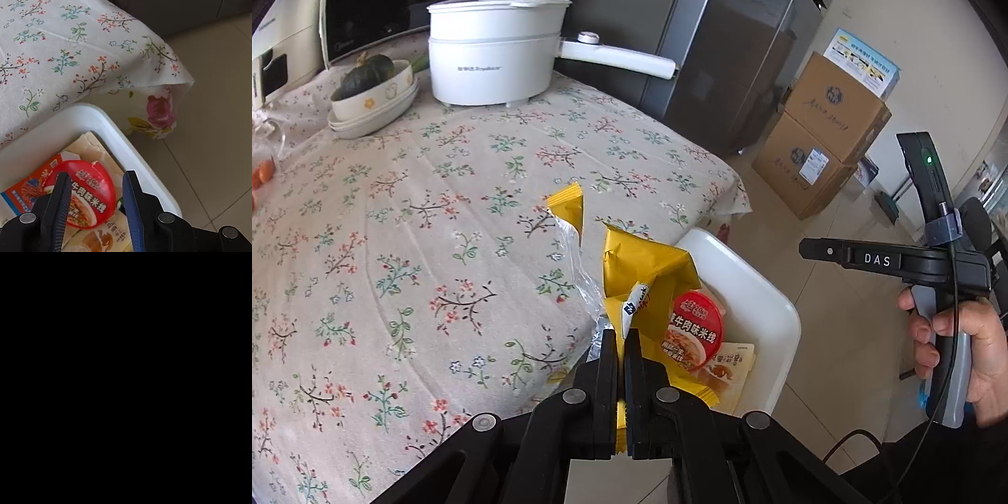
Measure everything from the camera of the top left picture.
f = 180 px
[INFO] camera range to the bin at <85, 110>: 0.265 m
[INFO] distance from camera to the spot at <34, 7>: 0.288 m
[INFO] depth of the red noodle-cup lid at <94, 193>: 0.295 m
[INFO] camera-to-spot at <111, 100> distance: 0.307 m
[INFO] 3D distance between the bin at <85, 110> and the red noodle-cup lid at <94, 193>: 0.126 m
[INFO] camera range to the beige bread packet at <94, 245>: 0.275 m
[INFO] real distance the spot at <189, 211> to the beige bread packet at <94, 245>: 0.275 m
